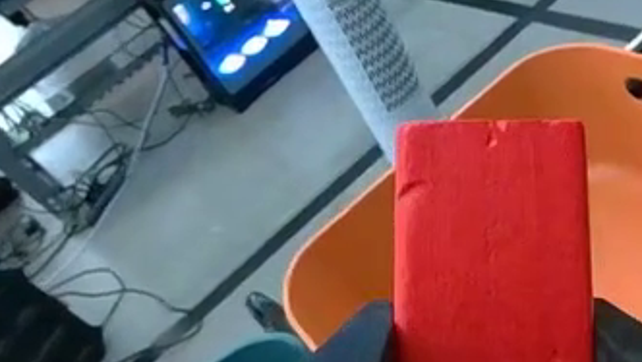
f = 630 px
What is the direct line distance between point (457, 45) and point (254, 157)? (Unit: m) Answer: I get 0.833 m.
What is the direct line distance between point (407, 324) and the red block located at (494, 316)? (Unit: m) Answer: I get 0.013 m.
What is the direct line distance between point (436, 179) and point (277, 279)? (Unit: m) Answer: I get 1.727 m.
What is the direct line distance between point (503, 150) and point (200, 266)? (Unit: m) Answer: I get 2.004 m.
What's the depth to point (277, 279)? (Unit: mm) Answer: I'd say 1794 mm.
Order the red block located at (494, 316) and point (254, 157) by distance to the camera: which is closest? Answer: The red block located at (494, 316), it seems.
